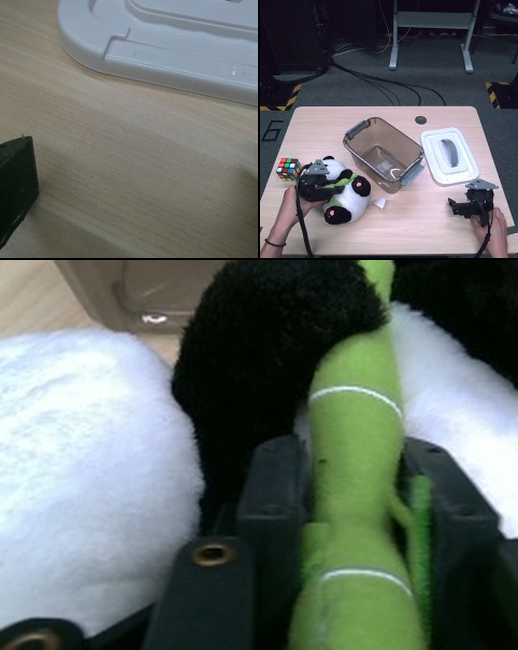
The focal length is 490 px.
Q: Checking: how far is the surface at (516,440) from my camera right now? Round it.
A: 0.10 m
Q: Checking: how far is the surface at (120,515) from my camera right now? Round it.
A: 0.09 m
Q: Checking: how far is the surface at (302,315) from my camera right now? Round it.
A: 0.10 m
